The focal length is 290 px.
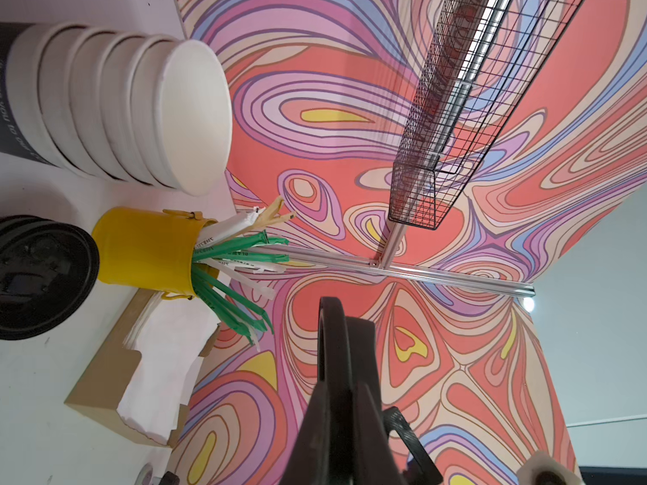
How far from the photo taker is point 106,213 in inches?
13.77

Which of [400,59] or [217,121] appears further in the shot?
[400,59]

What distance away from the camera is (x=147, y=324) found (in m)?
0.402

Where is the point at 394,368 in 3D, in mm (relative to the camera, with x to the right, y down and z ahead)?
(193, 320, 769)

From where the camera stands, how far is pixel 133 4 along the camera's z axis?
345 mm

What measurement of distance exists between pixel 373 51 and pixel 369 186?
294 mm

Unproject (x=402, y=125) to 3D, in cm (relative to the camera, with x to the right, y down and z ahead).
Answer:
(16.3, -22.5, 57.5)

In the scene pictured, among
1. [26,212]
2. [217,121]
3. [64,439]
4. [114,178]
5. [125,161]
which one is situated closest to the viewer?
[125,161]

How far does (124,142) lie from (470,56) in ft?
1.569

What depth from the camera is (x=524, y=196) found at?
67.1cm

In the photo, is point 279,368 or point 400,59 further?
point 279,368

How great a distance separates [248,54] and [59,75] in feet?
1.376

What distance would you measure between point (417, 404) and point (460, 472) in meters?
0.152

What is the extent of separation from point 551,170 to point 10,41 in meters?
0.812

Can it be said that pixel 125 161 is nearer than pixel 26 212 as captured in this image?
Yes

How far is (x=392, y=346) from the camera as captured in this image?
80.2 centimetres

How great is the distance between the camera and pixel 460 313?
0.870 m

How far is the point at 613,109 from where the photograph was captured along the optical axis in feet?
1.632

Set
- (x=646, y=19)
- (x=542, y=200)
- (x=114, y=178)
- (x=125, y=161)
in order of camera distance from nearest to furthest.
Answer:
(x=125, y=161) < (x=114, y=178) < (x=646, y=19) < (x=542, y=200)

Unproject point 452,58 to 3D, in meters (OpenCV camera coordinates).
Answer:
(0.215, -0.287, 0.463)

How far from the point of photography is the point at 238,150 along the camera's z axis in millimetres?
662

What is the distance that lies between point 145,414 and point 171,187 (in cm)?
36.9

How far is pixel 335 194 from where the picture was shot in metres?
0.743
